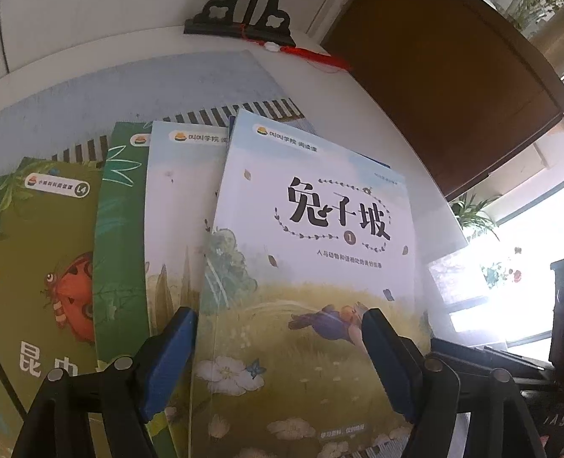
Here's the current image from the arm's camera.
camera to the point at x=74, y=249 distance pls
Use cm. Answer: 11 centimetres from the camera.
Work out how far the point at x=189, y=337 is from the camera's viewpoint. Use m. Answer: Approximately 0.10 metres.
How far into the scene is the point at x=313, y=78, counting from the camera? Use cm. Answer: The depth is 28 centimetres.
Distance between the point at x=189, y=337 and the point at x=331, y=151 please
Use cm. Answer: About 17 centimetres.
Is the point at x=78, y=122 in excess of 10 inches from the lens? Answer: No.
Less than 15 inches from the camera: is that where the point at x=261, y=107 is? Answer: Yes.
